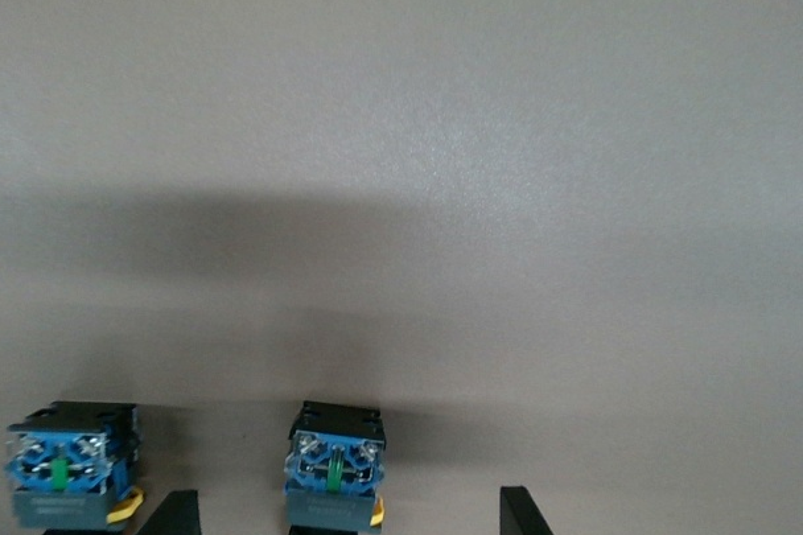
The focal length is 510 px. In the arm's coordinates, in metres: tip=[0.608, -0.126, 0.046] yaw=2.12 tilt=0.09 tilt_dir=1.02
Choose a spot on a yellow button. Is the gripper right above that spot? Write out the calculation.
Yellow button: pixel (330, 494)
Going straight down, the gripper lands at: (350, 456)
Offset right in the picture ≈ -0.007 m
Offset up in the picture ≈ -0.014 m
Picture right, in the arm's axes = (cos(yaw), sin(yaw)) = (cos(2.12), sin(2.12)) = (-0.522, 0.853)
Picture up, in the arm's axes = (-sin(yaw), cos(yaw)) = (-0.853, -0.522)
Move = offset right * picture right + offset up * picture up = -0.007 * (-0.522, 0.853) + (-0.014) * (-0.853, -0.522) = (0.016, 0.001) m
Target = tip + move = (0.608, -0.126) + (0.016, 0.001) = (0.624, -0.125) m
Distance to move = sqrt(0.016^2 + 0.001^2) = 0.016 m
Lined up (within 0.02 m)? 0.016 < 0.02, so yes
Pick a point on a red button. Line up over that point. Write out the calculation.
Red button: pixel (70, 476)
Going straight down, the gripper lands at: (350, 456)
Offset right in the picture ≈ -0.102 m
Offset up in the picture ≈ -0.004 m
Picture right, in the arm's axes = (cos(yaw), sin(yaw)) = (cos(2.12), sin(2.12)) = (-0.522, 0.853)
Picture up, in the arm's axes = (-sin(yaw), cos(yaw)) = (-0.853, -0.522)
Move = offset right * picture right + offset up * picture up = -0.102 * (-0.522, 0.853) + (-0.004) * (-0.853, -0.522) = (0.057, -0.085) m
Target = tip + move = (0.608, -0.126) + (0.057, -0.085) = (0.665, -0.211) m
Distance to move = sqrt(0.057^2 + (-0.085)^2) = 0.102 m
Lined up to begin with (within 0.02 m)? 0.102 >= 0.02, so no
